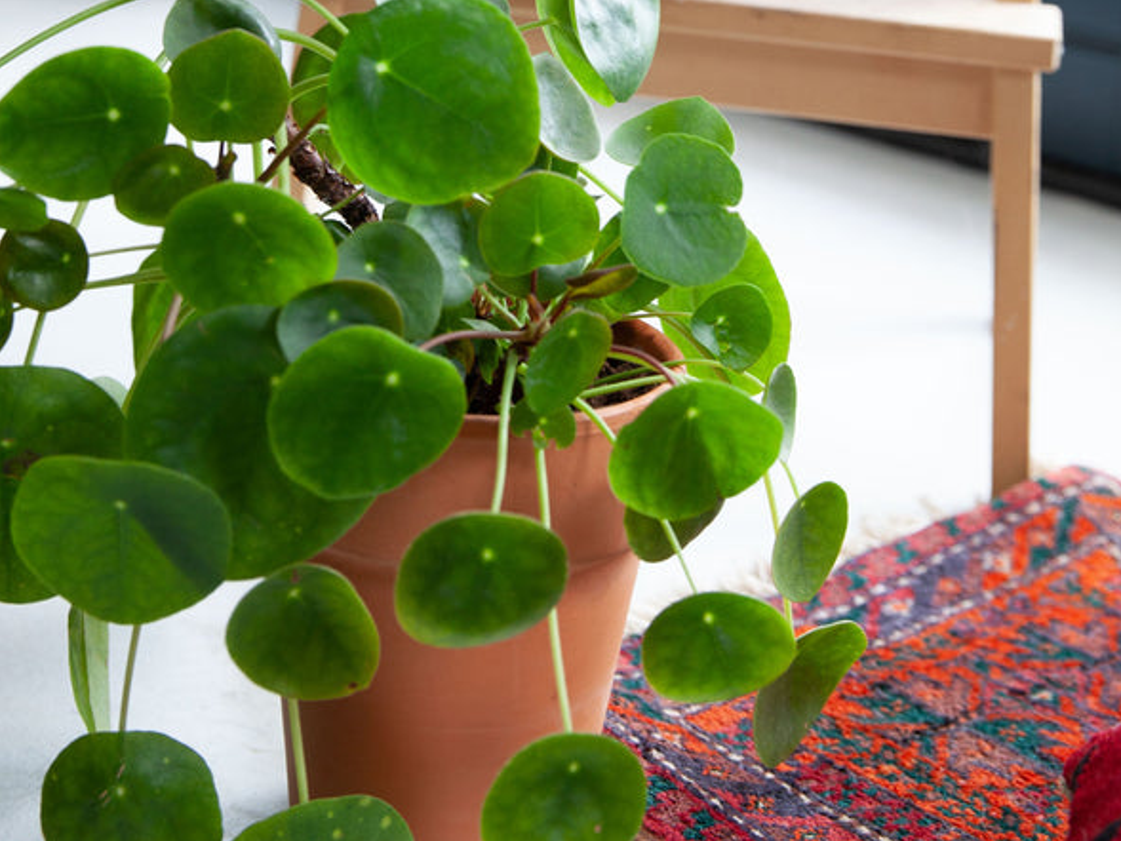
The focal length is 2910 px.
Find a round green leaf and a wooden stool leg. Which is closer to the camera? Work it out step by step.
Round green leaf: at (231, 436), depth ≈ 104.9 cm
Wooden stool leg: at (1011, 269), depth ≈ 169.4 cm
Compare the depths: 104.9 < 169.4
Closer to the camera: round green leaf
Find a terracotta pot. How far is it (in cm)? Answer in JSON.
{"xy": [478, 687], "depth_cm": 121.4}
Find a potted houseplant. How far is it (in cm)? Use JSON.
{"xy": [330, 311], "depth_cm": 104.4}
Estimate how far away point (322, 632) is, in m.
1.08
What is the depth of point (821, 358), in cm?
194.9
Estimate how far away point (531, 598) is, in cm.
104.8
